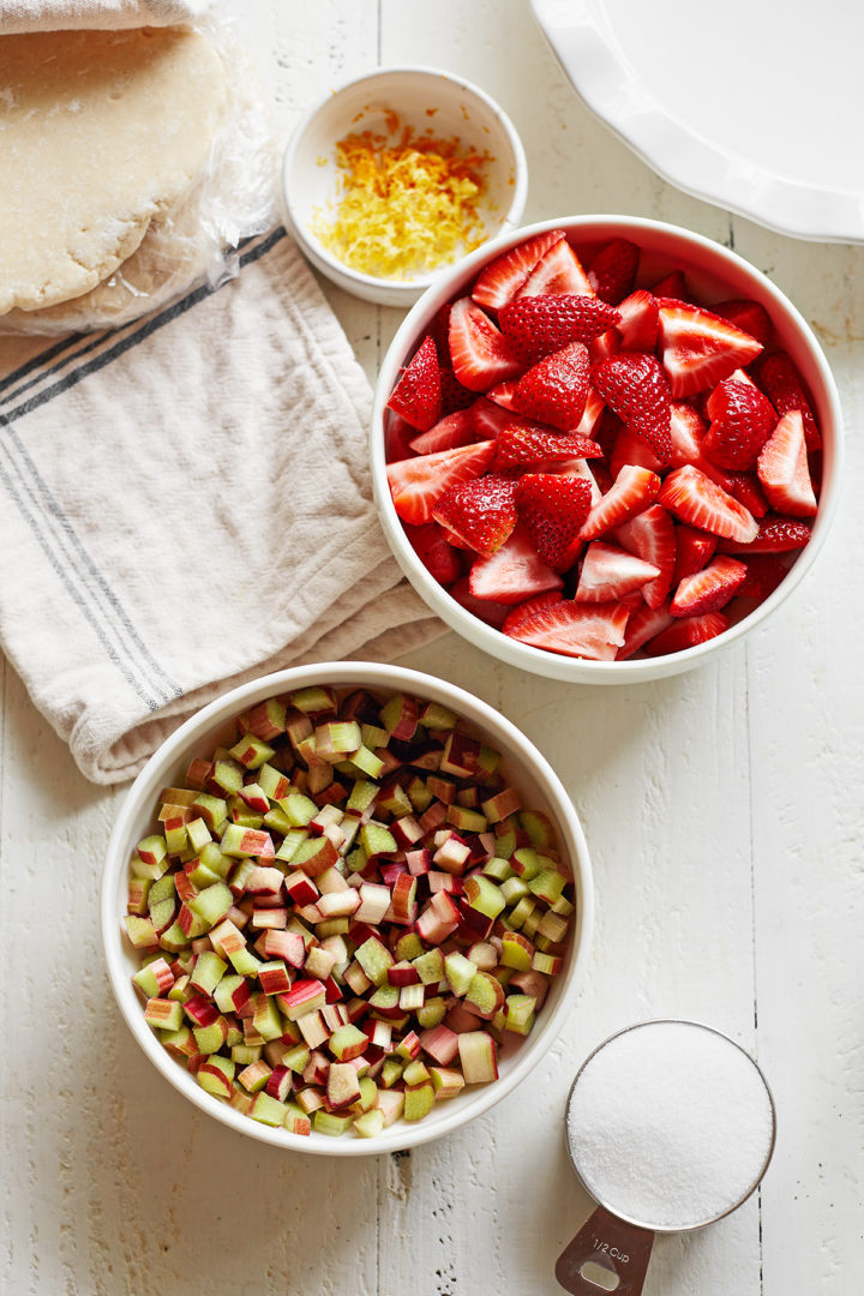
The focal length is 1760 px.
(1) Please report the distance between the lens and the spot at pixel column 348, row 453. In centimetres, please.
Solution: 68.3
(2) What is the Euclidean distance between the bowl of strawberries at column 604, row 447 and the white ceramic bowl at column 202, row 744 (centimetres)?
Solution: 18.6
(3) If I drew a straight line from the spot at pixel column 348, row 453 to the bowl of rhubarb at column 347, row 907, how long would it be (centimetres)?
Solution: 17.6
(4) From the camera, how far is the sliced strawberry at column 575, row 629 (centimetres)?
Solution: 63.9
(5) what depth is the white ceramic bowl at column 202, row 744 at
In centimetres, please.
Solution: 65.4
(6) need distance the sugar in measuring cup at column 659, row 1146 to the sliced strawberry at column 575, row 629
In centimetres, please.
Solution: 19.8
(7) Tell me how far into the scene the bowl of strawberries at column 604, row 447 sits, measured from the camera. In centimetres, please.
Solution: 65.6
